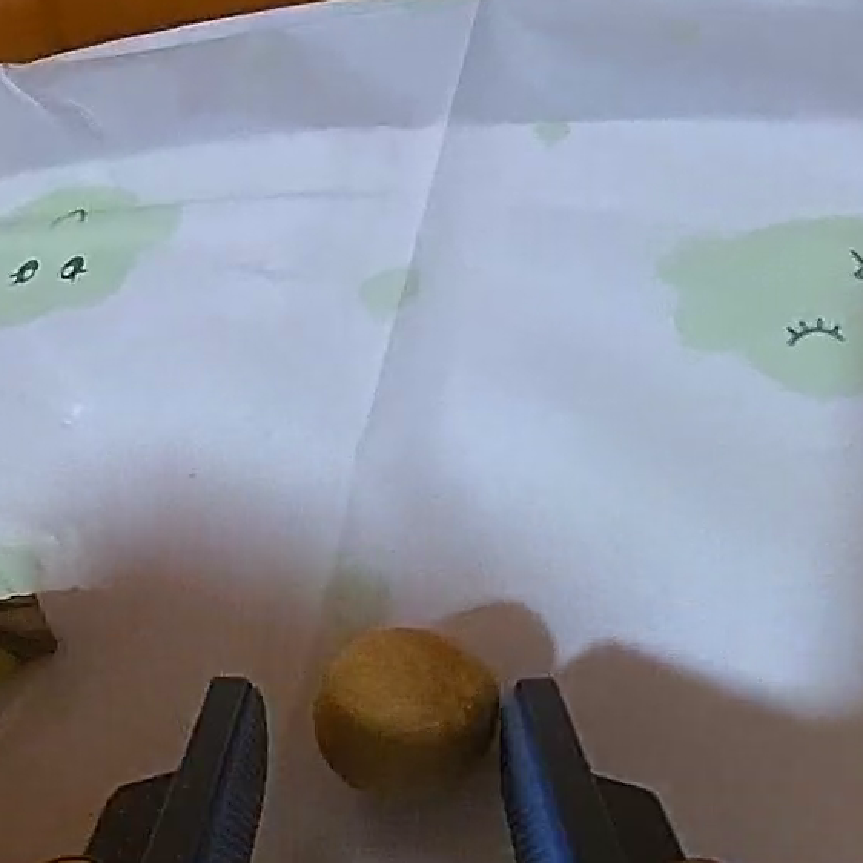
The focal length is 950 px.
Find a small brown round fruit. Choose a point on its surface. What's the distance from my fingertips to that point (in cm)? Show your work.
Where the fingertips would meet: at (389, 714), depth ≈ 12.9 cm
Small brown round fruit: at (404, 708), depth ≈ 11.8 cm
Forward = object depth - fingertip depth = 11.8 - 12.9 = -1.1 cm
Right of the fingertips ≈ 0.2 cm
Down from the fingertips ≈ -0.4 cm
Distance = √(forward² + right² + down²) = √((-1.1)² + 0.2² + (-0.4)²) = 1.2 cm
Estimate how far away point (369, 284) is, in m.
0.18
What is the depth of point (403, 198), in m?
0.20
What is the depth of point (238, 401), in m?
0.18
